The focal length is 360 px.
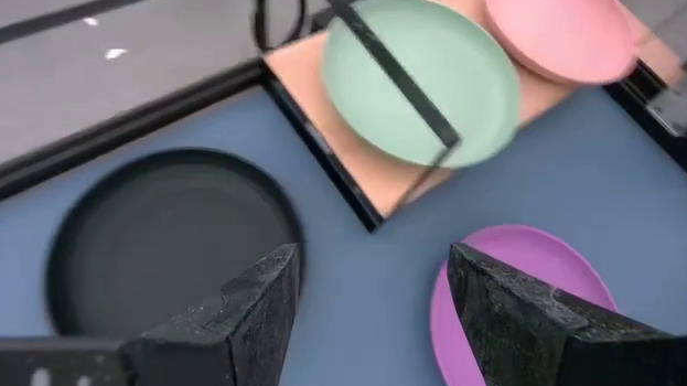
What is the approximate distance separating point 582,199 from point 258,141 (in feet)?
1.220

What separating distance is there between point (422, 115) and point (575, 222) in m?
0.308

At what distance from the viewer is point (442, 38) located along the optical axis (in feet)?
1.233

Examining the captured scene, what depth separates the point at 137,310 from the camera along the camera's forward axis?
279 mm

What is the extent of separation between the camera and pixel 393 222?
1.169 feet

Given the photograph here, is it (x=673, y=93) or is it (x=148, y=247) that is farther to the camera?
(x=673, y=93)

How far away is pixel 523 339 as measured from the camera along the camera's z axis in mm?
69

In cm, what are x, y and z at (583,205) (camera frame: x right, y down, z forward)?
(27.8, 1.5, 40.6)

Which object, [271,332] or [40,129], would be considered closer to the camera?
[271,332]

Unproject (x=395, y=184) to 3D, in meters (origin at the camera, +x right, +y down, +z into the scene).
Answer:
(0.047, -0.007, 0.323)

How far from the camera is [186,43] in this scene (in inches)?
54.24

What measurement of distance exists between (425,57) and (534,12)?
18.8 cm

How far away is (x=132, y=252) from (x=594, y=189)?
0.493 meters

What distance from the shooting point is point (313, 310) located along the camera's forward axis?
31.1 centimetres

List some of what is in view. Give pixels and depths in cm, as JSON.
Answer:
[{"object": "black plate", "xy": [157, 238], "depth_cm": 30.3}]

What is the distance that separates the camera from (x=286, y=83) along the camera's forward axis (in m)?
0.341

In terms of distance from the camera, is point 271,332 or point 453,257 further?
point 453,257

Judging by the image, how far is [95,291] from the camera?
0.899 feet
